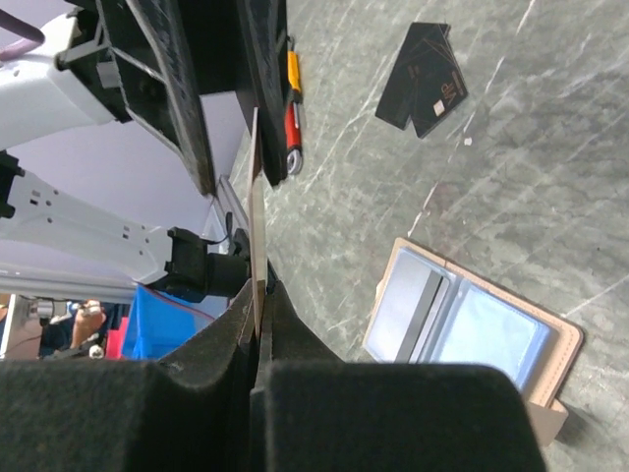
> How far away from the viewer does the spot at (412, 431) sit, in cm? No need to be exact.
around 3cm
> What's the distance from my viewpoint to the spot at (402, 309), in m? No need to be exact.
around 0.34m
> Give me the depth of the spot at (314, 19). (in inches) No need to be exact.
around 23in
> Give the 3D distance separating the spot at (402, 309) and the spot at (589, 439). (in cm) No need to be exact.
around 14cm
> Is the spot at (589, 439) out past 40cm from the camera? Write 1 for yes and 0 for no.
0
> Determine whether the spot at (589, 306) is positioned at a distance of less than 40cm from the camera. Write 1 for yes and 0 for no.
1
